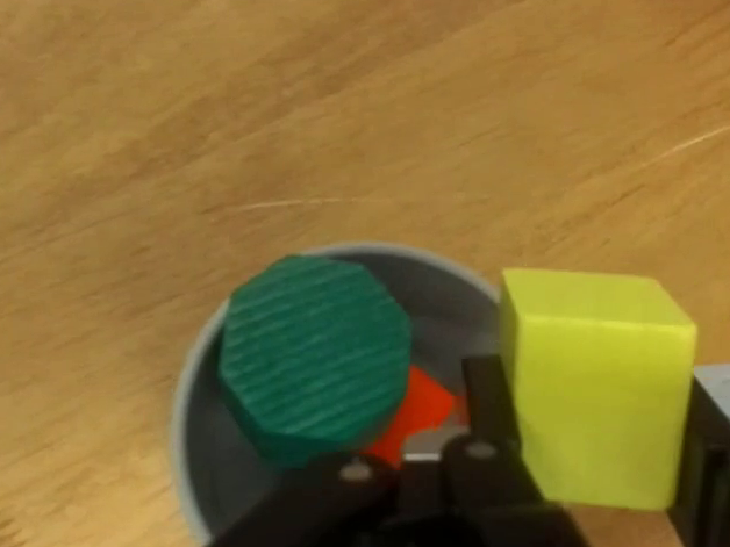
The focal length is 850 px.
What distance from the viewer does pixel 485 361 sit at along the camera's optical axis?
0.16 m

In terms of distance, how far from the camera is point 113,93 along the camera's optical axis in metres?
0.25

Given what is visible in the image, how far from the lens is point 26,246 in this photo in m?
0.24

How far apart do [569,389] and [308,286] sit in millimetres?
58

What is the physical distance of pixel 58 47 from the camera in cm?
25.5

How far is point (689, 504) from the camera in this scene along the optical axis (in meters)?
0.14

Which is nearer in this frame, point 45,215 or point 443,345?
point 443,345

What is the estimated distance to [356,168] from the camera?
10.29 inches

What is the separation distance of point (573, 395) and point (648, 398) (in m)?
0.01

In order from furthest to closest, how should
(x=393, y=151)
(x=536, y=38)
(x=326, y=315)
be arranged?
(x=536, y=38), (x=393, y=151), (x=326, y=315)

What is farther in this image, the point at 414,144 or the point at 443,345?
the point at 414,144

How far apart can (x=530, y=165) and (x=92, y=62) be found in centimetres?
13.5

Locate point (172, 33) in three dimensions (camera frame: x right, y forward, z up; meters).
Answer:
(-0.057, 0.264, 0.072)

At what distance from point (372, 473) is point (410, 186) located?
15.5 centimetres

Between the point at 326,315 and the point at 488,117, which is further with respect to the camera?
the point at 488,117

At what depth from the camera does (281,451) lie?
172 mm

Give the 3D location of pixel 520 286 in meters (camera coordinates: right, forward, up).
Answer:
(0.029, 0.156, -0.002)

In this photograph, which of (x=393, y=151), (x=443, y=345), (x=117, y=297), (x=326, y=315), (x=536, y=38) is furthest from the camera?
(x=536, y=38)

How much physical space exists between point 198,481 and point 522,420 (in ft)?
0.24

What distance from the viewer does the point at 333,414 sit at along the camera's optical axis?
0.16 metres

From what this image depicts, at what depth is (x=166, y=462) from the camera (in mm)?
225

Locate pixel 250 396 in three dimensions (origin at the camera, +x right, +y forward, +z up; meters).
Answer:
(-0.022, 0.163, -0.024)

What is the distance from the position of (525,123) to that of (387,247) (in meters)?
0.11
